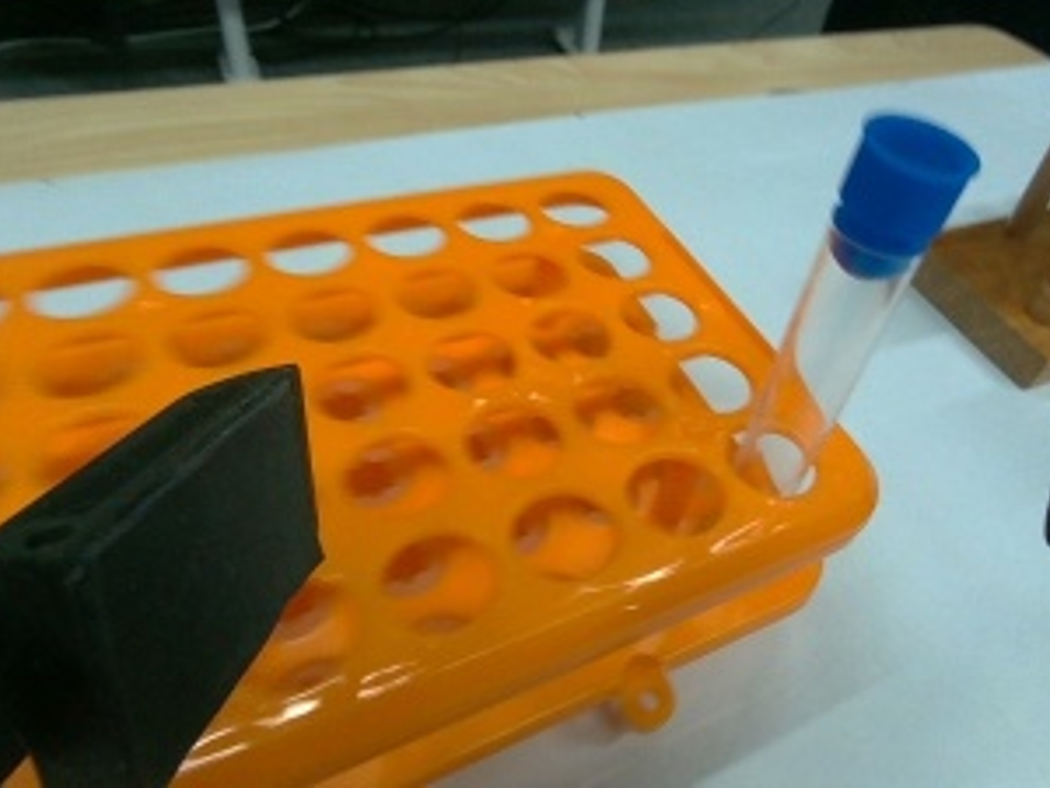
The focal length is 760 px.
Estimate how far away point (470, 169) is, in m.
0.293
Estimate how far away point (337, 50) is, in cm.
167.7
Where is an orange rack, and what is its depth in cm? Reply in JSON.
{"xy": [530, 358], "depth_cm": 16.0}
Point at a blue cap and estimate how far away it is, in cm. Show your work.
Position in the image: (915, 166)
Endpoints: (872, 274), (931, 123)
Size in the image = √((931 - 872)² + (274 - 123)²) = 162 px
True size ≈ 2.2 cm
Depth = focal length × true size / size in the image = 760 × 2.2 / 162 = 10.3 cm
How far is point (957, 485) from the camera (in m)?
0.216
